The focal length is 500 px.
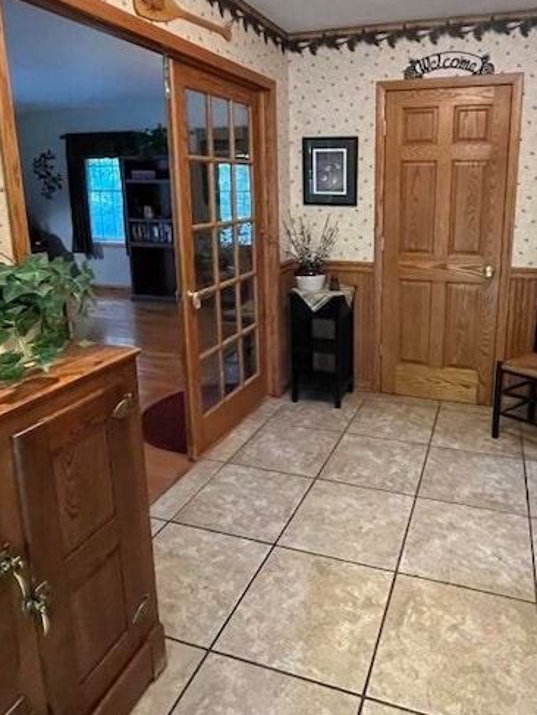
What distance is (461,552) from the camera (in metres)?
2.01

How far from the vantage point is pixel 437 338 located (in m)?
3.26

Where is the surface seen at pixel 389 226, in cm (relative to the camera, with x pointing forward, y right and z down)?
(317, 82, -89)

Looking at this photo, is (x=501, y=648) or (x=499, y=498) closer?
(x=501, y=648)

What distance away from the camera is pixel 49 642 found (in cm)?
130

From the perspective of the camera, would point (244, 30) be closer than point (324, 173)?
Yes

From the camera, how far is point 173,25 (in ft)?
6.96

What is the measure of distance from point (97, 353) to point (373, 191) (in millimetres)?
2355

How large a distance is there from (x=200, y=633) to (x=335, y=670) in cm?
46

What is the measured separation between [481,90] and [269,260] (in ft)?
5.56

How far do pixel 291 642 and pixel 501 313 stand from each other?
2.26 metres

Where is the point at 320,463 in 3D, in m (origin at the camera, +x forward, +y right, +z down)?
(2.69, 0.29, 0.53)

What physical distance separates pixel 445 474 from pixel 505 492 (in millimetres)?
295

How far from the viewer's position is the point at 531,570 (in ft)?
6.19

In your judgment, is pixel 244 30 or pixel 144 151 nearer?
pixel 244 30

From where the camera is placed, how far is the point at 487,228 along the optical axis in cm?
290

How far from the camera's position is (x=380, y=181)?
3.10 metres

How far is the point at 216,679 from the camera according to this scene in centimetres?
166

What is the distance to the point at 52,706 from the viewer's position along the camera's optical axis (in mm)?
1334

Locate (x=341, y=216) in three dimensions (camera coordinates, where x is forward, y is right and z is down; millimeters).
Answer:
(3313, 515, -991)

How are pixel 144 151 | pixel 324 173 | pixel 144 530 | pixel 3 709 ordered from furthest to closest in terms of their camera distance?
pixel 144 151
pixel 324 173
pixel 144 530
pixel 3 709

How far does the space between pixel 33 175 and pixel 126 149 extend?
1.45 m

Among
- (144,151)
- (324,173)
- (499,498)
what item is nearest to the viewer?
(499,498)
